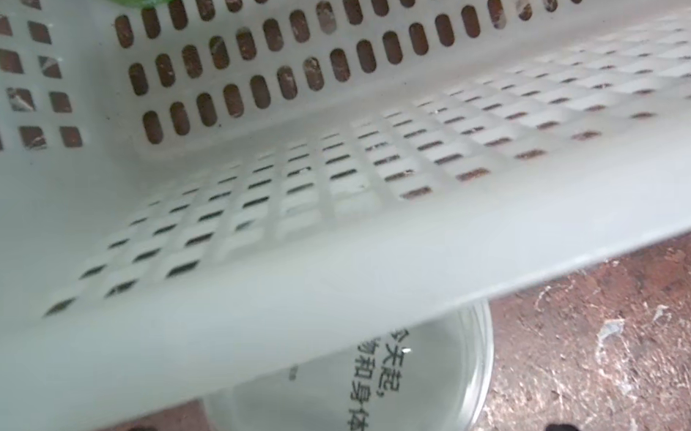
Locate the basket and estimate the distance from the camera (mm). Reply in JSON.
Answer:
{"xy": [333, 262], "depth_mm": 72}

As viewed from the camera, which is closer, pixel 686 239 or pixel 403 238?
pixel 403 238

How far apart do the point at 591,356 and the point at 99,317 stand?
0.168m

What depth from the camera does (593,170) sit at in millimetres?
73

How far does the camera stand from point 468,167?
89 mm

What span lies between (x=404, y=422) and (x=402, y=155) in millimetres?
61

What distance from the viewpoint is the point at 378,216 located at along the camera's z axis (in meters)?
0.078

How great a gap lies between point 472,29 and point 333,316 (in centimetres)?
13.2

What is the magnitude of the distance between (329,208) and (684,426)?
0.173 m

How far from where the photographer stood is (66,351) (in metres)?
0.072

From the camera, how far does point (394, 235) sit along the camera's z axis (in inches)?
2.87

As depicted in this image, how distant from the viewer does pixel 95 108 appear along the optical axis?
160 millimetres

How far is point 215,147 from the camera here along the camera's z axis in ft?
0.542

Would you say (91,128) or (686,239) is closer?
(91,128)

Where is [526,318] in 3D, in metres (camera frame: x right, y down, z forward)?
(0.065, 0.034, 0.180)

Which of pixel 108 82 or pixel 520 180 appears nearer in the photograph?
pixel 520 180

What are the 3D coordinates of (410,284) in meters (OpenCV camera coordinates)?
(0.009, 0.009, 0.070)

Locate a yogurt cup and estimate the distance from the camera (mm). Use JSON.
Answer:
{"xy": [355, 413], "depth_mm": 123}

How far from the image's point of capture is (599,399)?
0.602 feet
